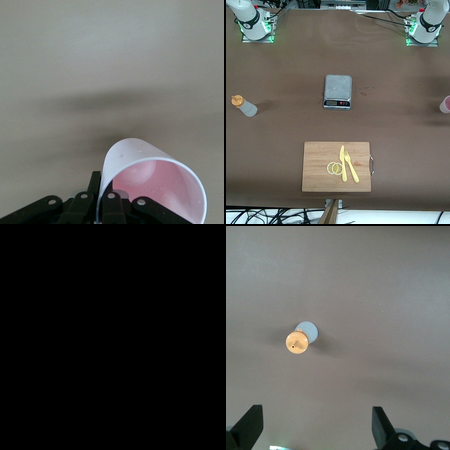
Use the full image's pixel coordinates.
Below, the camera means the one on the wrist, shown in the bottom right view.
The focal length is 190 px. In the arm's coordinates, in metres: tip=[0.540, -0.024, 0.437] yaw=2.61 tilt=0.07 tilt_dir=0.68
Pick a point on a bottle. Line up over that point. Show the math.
Bottle: at (301, 339)
Spot straight below the gripper: (330, 335)
Error right in the picture: about -0.064 m
Error up in the picture: about 0.016 m, ignoring height (the point only appears below the landing spot because of the viewpoint)
Picture right, in the arm's axes = (cos(yaw), sin(yaw)) = (cos(2.61), sin(2.61)) = (-0.862, 0.507)
Picture up, in the arm's axes = (-sin(yaw), cos(yaw)) = (-0.507, -0.862)
Move = error right * picture right + error up * picture up = -0.064 * (-0.862, 0.507) + 0.016 * (-0.507, -0.862) = (0.047, -0.046) m
Goal = tip + move = (0.540, -0.024) + (0.047, -0.046) = (0.587, -0.070) m
Distance to move = sqrt(0.047^2 + (-0.046)^2) = 0.066 m
Already lined up (within 0.02 m)? 0.066 >= 0.02, so no
